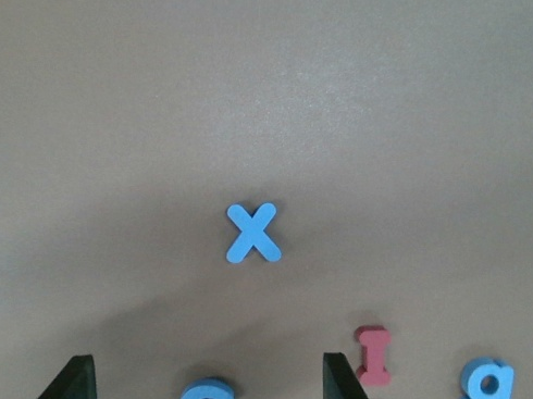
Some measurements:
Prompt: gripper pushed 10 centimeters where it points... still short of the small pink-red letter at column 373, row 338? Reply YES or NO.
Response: NO

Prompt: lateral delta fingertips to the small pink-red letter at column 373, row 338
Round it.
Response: 8 centimeters to the right

